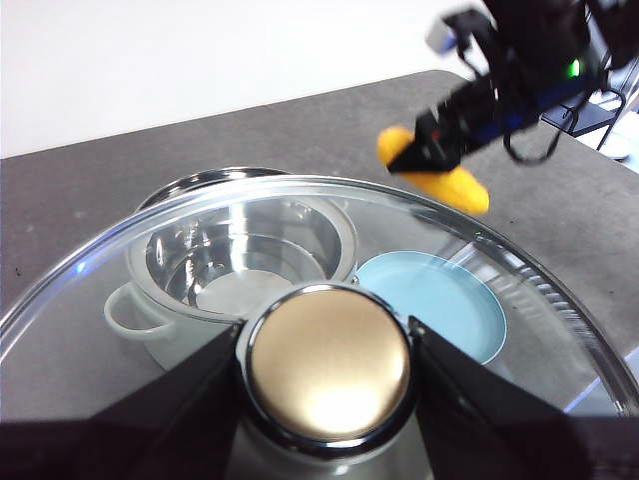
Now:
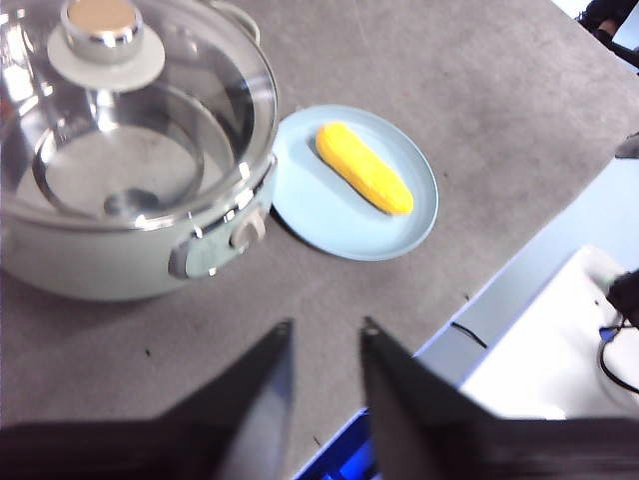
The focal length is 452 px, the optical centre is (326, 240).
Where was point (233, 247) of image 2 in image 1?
hidden
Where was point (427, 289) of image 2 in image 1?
hidden
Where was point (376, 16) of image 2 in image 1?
hidden
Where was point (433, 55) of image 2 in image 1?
[499, 208]
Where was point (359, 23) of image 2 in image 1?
hidden
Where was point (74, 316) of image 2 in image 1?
hidden
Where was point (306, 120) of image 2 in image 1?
[387, 261]
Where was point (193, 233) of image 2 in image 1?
hidden
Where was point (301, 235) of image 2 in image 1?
hidden
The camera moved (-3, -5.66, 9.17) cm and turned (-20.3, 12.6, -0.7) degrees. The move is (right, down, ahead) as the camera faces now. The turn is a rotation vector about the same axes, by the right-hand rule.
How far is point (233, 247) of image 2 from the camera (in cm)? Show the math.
Same point in image 1: hidden, so can't triangulate
Depth ≈ 35.7 cm
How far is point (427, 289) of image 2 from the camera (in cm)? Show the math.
Same point in image 1: hidden, so can't triangulate
Depth ≈ 47.5 cm
